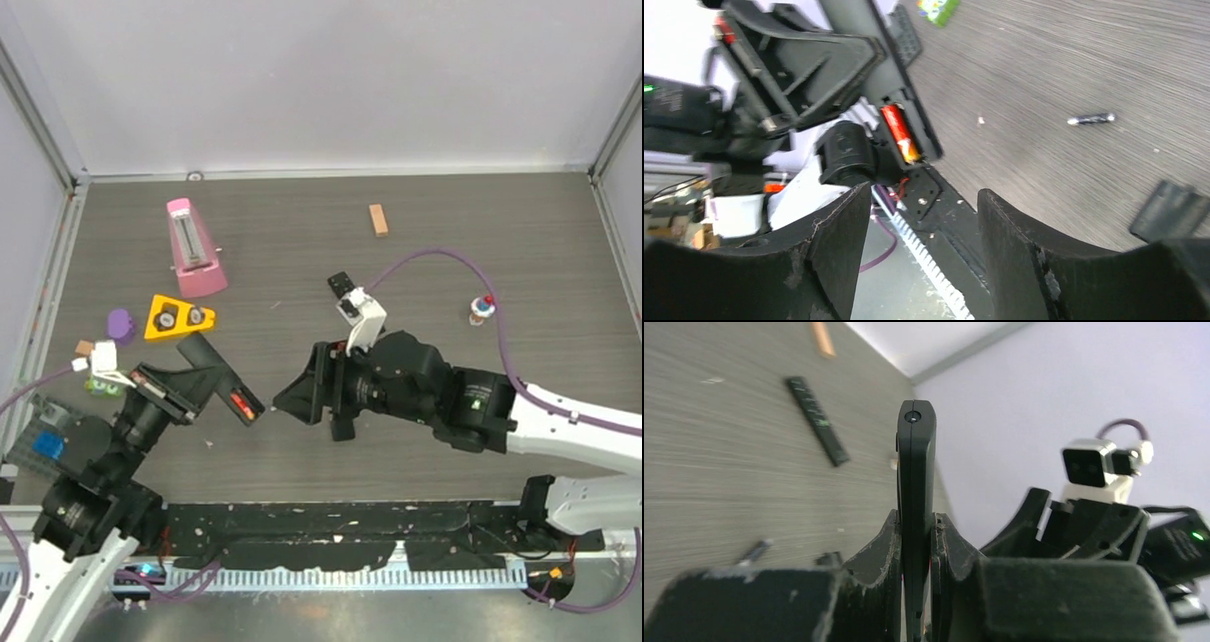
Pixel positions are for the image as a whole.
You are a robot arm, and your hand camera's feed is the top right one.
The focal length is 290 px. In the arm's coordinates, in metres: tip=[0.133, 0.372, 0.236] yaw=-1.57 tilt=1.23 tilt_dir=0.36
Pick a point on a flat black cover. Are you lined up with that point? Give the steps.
Flat black cover: pixel (1169, 209)
Spot straight below the gripper: (1071, 207)
Error right in the picture ≈ 0.081 m
Error up in the picture ≈ -0.004 m
Picture right, in the arm's axes = (cos(yaw), sin(yaw)) = (cos(-1.57), sin(-1.57)) = (0.001, -1.000)
Picture up, in the arm's axes = (-sin(yaw), cos(yaw)) = (1.000, 0.001)
Move = error right × picture right + error up × picture up = 0.081 × (0.001, -1.000) + (-0.004) × (1.000, 0.001) = (-0.004, -0.081) m
Target = tip + move = (0.133, 0.372) + (-0.004, -0.081) = (0.129, 0.291) m
Length of the move = √((-0.004)² + (-0.081)²) = 0.081 m
Lined up (within 0.02 m)? 0.081 ≥ 0.02, so no
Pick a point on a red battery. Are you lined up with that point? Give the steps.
Red battery: pixel (899, 132)
Spot straight below the gripper: (1071, 207)
Error right in the picture ≈ -0.044 m
Error up in the picture ≈ 0.047 m
Picture right, in the arm's axes = (cos(yaw), sin(yaw)) = (cos(-1.57), sin(-1.57)) = (0.001, -1.000)
Picture up, in the arm's axes = (-sin(yaw), cos(yaw)) = (1.000, 0.001)
Move = error right × picture right + error up × picture up = -0.044 × (0.001, -1.000) + 0.047 × (1.000, 0.001) = (0.047, 0.044) m
Target = tip + move = (0.133, 0.372) + (0.047, 0.044) = (0.180, 0.416) m
Length of the move = √(0.047² + 0.044²) = 0.064 m
Lined up (within 0.02 m)? 0.064 ≥ 0.02, so no
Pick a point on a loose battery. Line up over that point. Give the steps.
Loose battery: pixel (1089, 119)
Spot straight below the gripper: (1071, 207)
Error right in the picture ≈ 0.029 m
Error up in the picture ≈ 0.088 m
Picture right, in the arm's axes = (cos(yaw), sin(yaw)) = (cos(-1.57), sin(-1.57)) = (0.001, -1.000)
Picture up, in the arm's axes = (-sin(yaw), cos(yaw)) = (1.000, 0.001)
Move = error right × picture right + error up × picture up = 0.029 × (0.001, -1.000) + 0.088 × (1.000, 0.001) = (0.088, -0.029) m
Target = tip + move = (0.133, 0.372) + (0.088, -0.029) = (0.221, 0.343) m
Length of the move = √(0.088² + (-0.029)²) = 0.093 m
Lined up before the move (within 0.02 m)? 0.093 ≥ 0.02, so no
